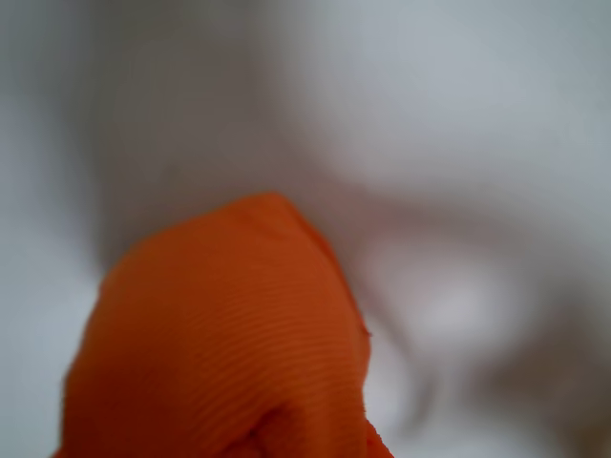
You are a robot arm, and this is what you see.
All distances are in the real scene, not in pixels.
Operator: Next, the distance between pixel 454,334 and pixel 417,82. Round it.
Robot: 0.11 m
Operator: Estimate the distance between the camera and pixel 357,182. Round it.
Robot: 0.11 m
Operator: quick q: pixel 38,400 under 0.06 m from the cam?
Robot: no
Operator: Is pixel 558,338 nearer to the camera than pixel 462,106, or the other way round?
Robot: pixel 462,106
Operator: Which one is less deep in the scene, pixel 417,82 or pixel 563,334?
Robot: pixel 417,82
